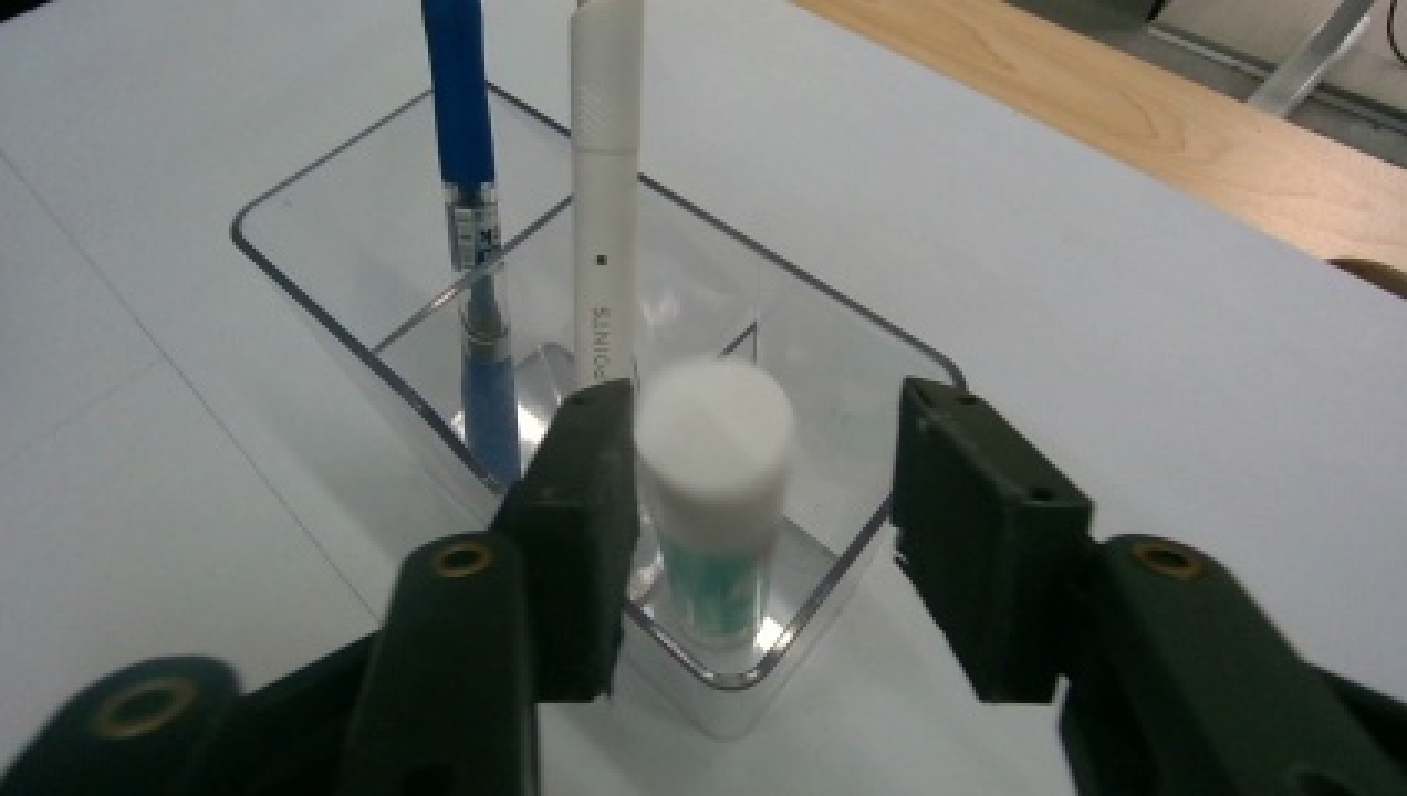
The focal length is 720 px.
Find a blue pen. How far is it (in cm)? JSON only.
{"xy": [462, 150], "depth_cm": 15.6}
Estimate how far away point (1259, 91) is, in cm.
121.5
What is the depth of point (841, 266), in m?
0.26
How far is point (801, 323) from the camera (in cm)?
13.5
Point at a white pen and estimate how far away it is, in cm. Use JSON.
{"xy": [605, 200], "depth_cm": 13.8}
